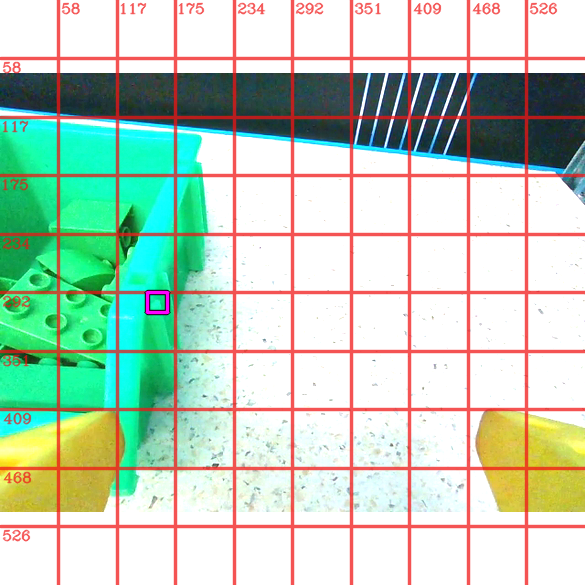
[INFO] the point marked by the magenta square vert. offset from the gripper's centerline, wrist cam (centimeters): up by 1.2
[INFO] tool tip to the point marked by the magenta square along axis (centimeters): 4.8
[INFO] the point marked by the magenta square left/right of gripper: left
